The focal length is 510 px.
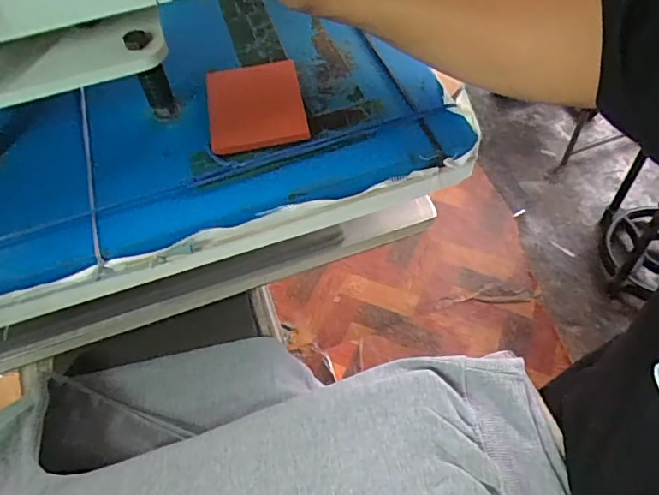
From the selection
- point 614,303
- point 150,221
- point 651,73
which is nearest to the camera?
point 651,73

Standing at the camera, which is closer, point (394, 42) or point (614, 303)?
point (394, 42)

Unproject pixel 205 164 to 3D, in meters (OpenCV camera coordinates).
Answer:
(-0.095, -0.063, 0.394)

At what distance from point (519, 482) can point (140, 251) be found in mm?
324

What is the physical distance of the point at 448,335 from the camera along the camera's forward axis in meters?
1.34

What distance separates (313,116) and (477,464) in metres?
0.30

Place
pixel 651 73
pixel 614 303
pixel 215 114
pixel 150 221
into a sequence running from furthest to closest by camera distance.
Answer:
pixel 614 303 > pixel 215 114 > pixel 150 221 > pixel 651 73

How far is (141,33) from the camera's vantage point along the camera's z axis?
1.254ft

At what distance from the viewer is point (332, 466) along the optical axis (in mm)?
385

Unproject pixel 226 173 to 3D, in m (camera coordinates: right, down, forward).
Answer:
(-0.077, -0.056, 0.385)

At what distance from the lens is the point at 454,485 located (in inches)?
14.60

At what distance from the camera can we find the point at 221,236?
1.259 ft

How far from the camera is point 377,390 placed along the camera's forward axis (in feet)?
1.36

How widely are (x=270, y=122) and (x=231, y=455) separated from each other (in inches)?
10.28

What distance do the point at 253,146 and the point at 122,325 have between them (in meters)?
0.22

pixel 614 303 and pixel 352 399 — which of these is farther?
pixel 614 303

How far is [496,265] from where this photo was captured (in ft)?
4.77

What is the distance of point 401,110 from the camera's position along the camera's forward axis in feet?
1.35

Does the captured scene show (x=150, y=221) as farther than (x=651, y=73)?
Yes

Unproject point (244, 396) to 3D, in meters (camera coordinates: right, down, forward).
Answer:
(-0.083, 0.145, 0.501)

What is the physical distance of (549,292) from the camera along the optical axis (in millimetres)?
1388

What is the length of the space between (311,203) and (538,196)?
4.519 feet

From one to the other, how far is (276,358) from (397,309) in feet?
2.89
